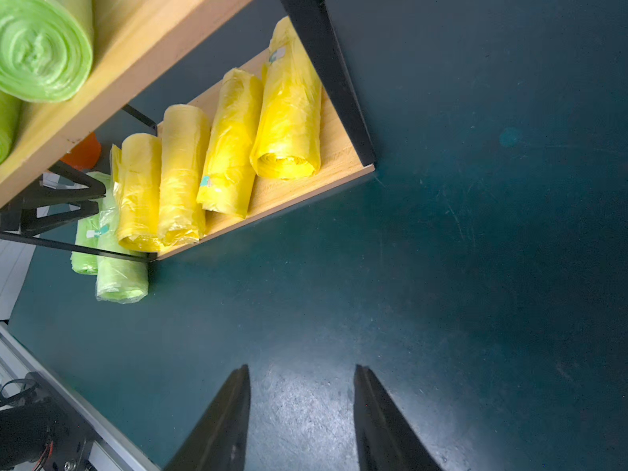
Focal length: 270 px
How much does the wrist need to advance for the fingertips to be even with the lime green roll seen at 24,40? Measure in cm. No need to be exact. Roughly 8 centimetres.
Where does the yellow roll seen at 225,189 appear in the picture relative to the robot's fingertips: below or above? In the picture, the yellow roll seen at 225,189 is above the robot's fingertips.
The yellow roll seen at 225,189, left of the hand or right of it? left
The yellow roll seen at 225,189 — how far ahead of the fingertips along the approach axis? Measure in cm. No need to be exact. Estimated 19 centimetres.
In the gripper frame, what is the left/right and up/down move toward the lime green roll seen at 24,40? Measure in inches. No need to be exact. Move the gripper 5 inches left and 4 inches up.
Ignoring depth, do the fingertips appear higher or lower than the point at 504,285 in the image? The fingertips are lower in the image.
